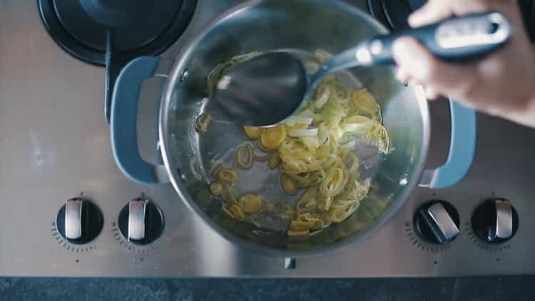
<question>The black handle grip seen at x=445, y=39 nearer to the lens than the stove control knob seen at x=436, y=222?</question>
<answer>yes</answer>
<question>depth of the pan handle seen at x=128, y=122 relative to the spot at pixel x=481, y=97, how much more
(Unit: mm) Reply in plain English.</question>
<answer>It's 108 millimeters deeper.</answer>
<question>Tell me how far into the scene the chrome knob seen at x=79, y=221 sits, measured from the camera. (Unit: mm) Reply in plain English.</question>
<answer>Looks like 743 millimeters.</answer>
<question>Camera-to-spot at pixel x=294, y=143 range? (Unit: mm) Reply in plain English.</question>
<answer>It's roughly 802 millimeters from the lens.</answer>
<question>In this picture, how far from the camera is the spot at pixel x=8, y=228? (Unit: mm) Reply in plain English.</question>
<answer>Estimated at 768 millimeters.</answer>
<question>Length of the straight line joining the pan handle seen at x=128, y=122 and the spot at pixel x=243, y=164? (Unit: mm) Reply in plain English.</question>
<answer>I get 150 millimeters.</answer>
